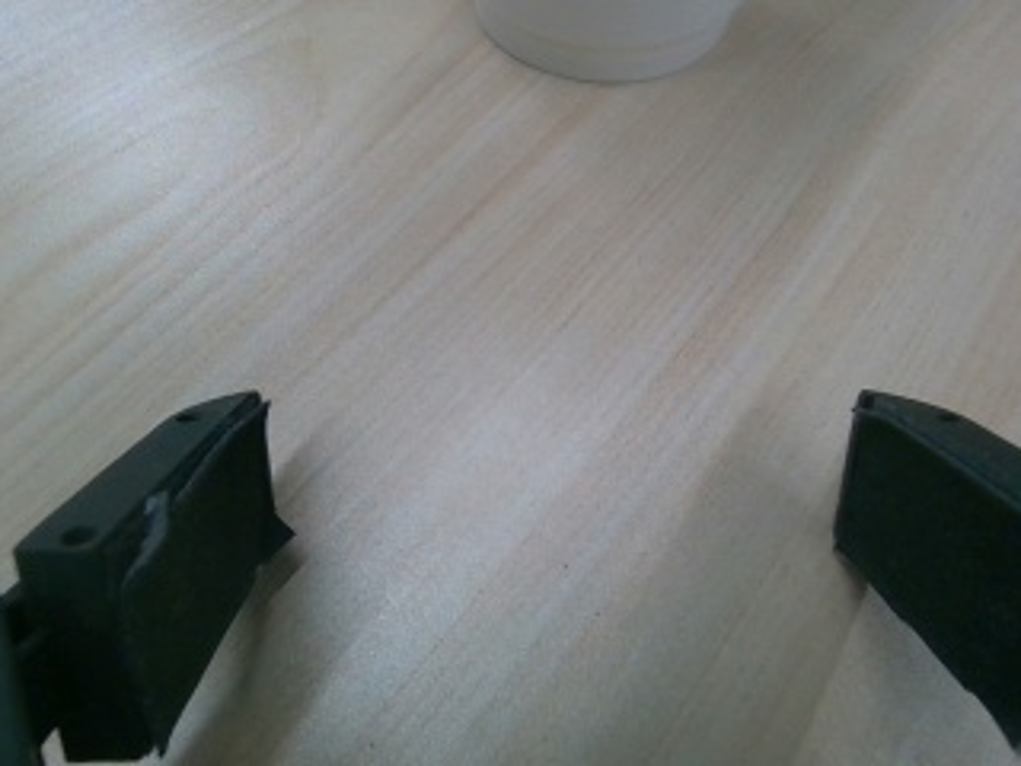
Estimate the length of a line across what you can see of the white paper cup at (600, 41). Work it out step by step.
Real size ≈ 4.9 cm
Opposite edges: (496, 41), (716, 41)
Apparent size = 716 − 496 = 220 px
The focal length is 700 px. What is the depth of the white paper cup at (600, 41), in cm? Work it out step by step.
Depth = focal length × real size / apparent size = 700 × 4.9 / 220 = 15.6 cm
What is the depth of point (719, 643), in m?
0.098
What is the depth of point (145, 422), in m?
0.113
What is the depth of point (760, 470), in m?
0.110
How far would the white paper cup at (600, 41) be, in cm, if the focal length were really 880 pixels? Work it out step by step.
Depth = focal length × real size / apparent size = 880 × 4.9 / 220 = 19.6 cm
